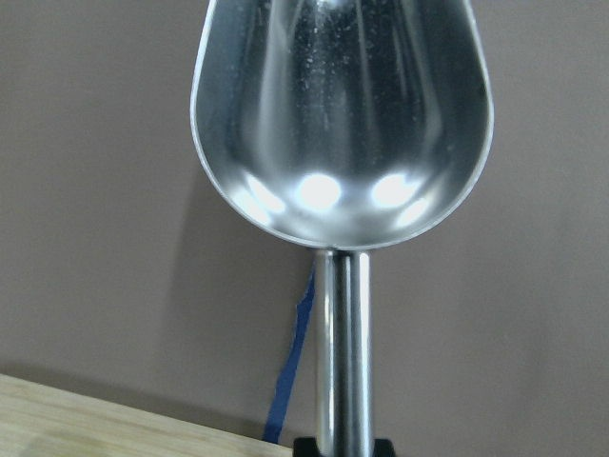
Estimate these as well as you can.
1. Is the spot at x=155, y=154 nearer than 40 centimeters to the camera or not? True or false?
True.
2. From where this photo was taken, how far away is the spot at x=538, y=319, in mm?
265 millimeters.
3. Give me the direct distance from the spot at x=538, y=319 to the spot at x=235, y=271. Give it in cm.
18.5 centimeters.
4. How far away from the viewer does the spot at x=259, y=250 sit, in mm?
268 millimeters.
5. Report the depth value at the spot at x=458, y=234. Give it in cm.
26.7 centimeters.
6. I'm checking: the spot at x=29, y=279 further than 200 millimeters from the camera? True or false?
True.
